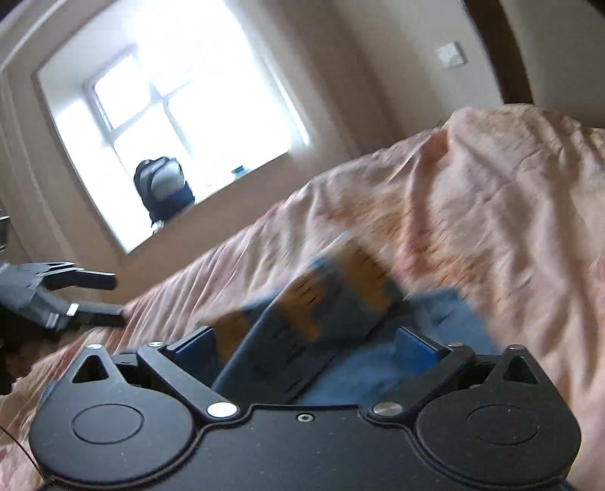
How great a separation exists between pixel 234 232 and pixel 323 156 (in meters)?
0.688

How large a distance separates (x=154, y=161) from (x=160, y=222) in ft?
1.354

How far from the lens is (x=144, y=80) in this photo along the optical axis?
1.743 metres

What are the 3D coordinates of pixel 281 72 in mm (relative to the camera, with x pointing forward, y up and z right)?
(1222, 974, -133)

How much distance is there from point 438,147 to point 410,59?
0.880m

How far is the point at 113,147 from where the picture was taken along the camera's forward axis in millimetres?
1866

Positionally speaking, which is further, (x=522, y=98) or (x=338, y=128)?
(x=338, y=128)

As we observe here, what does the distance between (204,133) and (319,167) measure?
1181 millimetres

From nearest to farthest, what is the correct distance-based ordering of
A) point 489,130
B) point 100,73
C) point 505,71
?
point 489,130 < point 505,71 < point 100,73

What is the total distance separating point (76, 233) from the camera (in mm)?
1407

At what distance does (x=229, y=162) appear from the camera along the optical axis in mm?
2149

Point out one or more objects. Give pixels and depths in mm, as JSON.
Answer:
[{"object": "pants", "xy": [340, 302], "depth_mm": 211}]

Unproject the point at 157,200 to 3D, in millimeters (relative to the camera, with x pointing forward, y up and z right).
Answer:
(1554, 372, -931)

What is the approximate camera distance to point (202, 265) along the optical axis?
483mm

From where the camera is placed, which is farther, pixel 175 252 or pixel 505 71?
pixel 175 252

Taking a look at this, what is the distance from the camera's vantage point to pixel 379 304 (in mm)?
209

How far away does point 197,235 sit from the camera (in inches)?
63.77

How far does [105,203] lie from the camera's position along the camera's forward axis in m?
1.526
